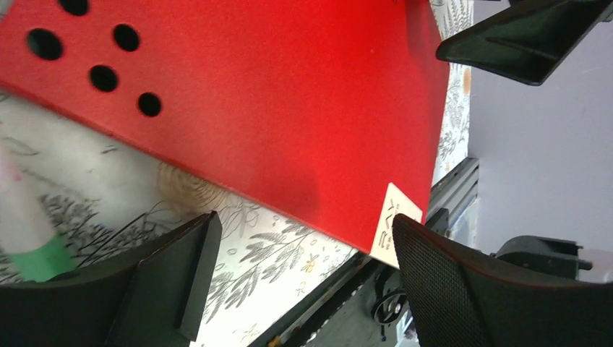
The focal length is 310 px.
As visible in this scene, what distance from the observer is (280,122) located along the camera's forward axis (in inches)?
6.08

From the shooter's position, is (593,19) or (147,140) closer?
(147,140)

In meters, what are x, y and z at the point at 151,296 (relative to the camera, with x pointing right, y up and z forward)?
(-0.042, -0.032, 0.084)

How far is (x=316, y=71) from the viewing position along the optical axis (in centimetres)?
17.1

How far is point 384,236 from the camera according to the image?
9.62 inches

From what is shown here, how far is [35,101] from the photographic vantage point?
90 millimetres

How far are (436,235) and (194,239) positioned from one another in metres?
0.088

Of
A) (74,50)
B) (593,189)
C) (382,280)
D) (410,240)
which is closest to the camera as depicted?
(74,50)

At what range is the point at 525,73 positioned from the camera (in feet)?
0.757

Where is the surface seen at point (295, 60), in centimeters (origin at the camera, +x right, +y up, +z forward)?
(-0.6, 6.0, 15.9)

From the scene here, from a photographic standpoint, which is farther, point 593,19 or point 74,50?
point 593,19

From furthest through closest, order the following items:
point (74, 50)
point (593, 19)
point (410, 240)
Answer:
1. point (593, 19)
2. point (410, 240)
3. point (74, 50)

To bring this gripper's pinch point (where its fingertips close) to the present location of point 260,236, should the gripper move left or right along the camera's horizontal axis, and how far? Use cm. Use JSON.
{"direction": "left", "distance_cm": 2.5}

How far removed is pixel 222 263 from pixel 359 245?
98 mm

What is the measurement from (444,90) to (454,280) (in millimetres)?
301

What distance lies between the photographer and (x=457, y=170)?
0.527m

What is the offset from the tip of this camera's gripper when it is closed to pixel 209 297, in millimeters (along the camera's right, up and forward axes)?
(-48, -43, 9)

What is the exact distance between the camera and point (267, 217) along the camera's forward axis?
0.603 ft

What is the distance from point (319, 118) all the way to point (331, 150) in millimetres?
21

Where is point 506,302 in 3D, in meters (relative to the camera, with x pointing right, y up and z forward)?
(0.039, -0.025, 0.061)

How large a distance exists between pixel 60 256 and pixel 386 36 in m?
0.225

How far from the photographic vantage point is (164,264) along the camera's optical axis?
0.091m

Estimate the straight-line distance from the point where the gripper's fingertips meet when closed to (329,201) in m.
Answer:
0.043

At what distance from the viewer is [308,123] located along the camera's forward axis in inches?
6.69

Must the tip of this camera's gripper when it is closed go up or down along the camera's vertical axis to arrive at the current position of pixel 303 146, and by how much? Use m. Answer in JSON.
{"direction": "up", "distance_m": 0.035}

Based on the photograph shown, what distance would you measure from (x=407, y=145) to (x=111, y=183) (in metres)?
0.218

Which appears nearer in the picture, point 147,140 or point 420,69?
point 147,140
